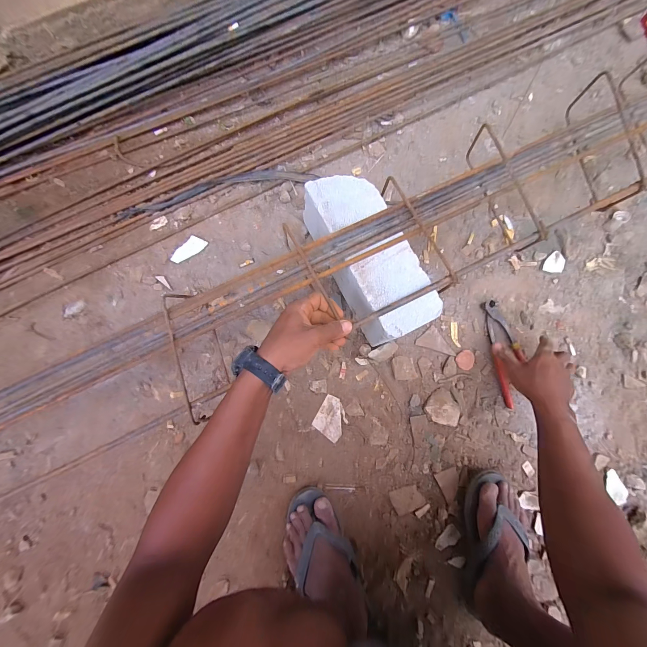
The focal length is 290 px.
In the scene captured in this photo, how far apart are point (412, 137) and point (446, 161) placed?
0.326 feet

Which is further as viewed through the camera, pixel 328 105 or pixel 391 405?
pixel 328 105

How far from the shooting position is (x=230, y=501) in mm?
348

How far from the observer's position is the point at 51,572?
0.541 m

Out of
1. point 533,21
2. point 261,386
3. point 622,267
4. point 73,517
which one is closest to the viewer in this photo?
point 261,386

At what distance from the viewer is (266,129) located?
2.286ft

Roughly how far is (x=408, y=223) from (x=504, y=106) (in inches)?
21.78

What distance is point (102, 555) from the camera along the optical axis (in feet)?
1.800

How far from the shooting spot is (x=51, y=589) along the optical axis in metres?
0.533

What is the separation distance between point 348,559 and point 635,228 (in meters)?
0.897

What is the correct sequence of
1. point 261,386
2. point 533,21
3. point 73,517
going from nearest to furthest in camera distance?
point 261,386, point 73,517, point 533,21

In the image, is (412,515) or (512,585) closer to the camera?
(512,585)

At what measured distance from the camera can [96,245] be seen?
2.124ft

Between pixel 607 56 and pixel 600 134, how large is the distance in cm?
50.5

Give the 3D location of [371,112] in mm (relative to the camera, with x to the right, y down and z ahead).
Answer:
(116, -509, 702)

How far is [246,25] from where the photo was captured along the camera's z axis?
674mm

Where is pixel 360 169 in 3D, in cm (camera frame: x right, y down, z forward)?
(8.8, -36.5, 68.8)

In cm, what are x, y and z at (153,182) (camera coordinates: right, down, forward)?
(-39.3, -32.6, 67.0)

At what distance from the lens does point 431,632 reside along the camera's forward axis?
1.713 feet

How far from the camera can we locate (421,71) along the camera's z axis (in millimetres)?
711

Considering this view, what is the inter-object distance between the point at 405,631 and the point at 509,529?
26.5cm

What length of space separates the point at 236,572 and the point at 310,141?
91.7 centimetres

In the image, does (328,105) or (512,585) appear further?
(328,105)
